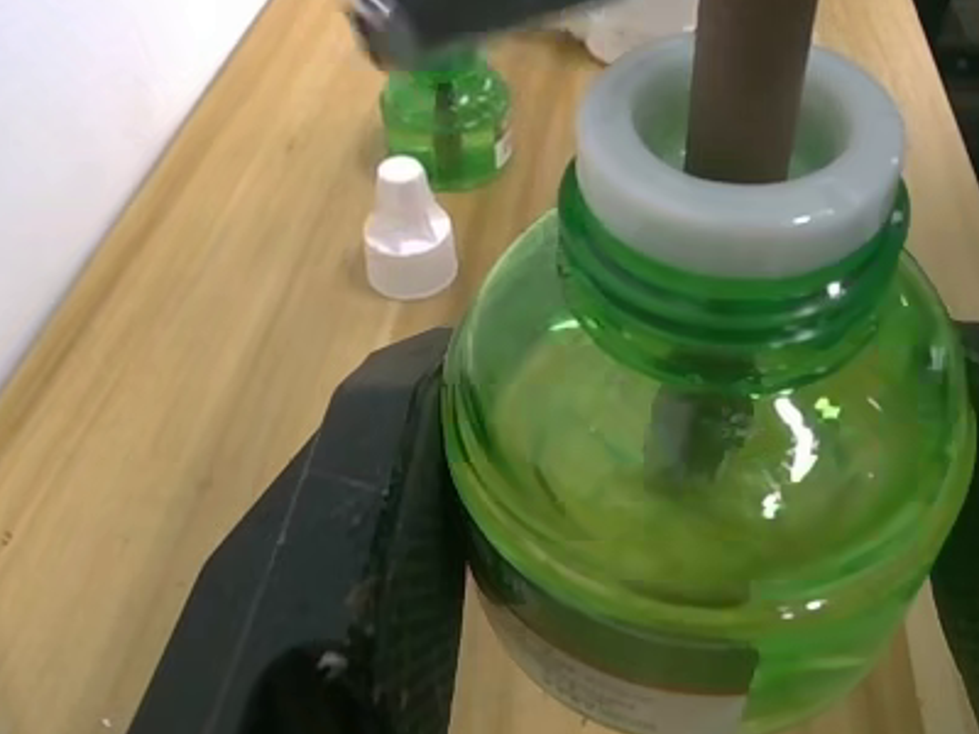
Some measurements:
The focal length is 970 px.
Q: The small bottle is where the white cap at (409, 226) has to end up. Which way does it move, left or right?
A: right
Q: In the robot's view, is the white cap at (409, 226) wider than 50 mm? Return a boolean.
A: false
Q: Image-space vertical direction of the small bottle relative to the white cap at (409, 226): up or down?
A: down
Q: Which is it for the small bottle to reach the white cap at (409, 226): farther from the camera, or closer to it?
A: farther
